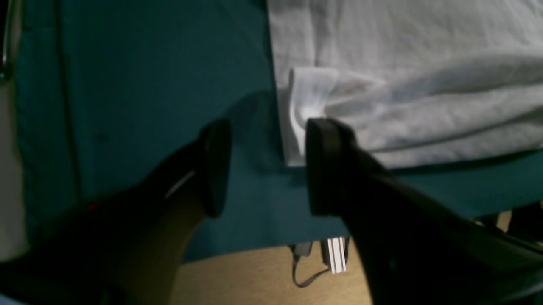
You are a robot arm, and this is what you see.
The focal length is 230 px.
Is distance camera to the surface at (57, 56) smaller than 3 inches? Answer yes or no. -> no
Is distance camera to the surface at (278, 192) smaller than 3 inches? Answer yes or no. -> no
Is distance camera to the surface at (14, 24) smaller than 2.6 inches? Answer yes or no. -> no
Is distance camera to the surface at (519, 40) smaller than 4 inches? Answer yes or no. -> no
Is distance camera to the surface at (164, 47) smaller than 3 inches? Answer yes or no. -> no
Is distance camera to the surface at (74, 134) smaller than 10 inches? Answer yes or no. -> yes
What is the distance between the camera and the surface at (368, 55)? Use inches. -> Approximately 6.6 inches.
